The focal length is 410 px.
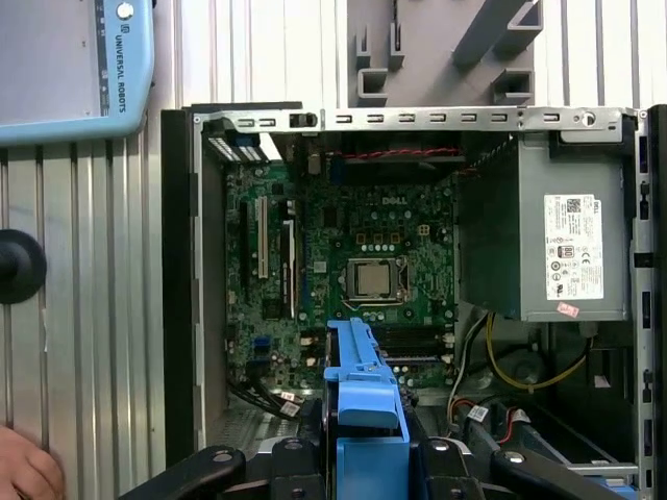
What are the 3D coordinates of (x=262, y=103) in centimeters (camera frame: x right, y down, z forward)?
(-5.4, -11.4, 31.1)

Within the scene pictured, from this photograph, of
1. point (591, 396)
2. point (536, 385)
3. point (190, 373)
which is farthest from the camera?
point (536, 385)

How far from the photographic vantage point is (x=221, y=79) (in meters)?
0.458

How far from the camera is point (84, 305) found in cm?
45.9

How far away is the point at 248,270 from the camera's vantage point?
438mm

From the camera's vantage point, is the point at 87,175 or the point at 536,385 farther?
the point at 87,175

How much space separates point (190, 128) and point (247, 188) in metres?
0.152

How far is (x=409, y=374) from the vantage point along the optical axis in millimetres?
438

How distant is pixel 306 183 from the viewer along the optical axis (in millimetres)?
443

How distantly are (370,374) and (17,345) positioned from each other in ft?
1.600

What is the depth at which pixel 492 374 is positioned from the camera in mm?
448

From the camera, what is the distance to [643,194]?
0.292 m

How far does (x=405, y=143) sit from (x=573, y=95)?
0.287 meters

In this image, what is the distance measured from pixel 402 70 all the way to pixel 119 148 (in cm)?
32.7

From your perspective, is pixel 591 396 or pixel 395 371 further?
pixel 395 371

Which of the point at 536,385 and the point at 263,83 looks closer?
the point at 536,385

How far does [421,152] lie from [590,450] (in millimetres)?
277

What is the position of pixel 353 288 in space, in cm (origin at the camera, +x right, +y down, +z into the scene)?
(2.1, 3.5, 43.7)

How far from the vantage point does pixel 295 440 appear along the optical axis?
0.112 metres

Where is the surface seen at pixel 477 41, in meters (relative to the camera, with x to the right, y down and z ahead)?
(0.143, -0.212, 0.405)

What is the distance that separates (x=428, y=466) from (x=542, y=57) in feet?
1.637

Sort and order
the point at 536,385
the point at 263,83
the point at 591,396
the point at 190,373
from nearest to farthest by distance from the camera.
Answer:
the point at 190,373, the point at 591,396, the point at 536,385, the point at 263,83

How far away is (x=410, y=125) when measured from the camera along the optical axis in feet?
0.942
